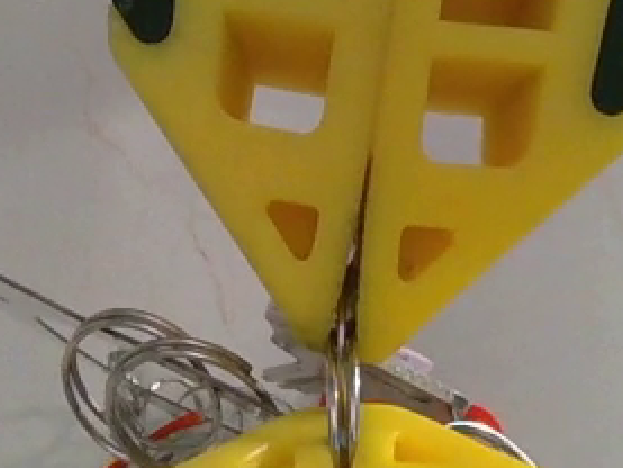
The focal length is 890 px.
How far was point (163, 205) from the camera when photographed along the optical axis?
29.2cm

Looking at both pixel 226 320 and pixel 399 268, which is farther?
pixel 226 320

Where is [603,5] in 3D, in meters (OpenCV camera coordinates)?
(0.027, -0.021, 0.078)

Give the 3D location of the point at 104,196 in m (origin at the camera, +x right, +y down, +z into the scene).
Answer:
(-0.068, -0.013, 0.294)

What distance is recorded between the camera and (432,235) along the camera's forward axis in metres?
0.089

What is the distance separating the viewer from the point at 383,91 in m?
0.082

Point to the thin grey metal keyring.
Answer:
[345, 376]

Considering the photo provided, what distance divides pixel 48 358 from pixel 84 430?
25mm

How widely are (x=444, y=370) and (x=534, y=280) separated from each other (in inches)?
1.60

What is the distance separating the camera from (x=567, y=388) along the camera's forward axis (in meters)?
0.269

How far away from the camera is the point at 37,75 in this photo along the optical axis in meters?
0.310

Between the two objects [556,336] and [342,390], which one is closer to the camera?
[342,390]

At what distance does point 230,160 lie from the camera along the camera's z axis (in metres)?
0.086

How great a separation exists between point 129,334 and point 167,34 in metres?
0.206

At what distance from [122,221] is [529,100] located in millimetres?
222

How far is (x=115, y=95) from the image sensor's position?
1.006 ft

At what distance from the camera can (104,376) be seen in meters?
0.270
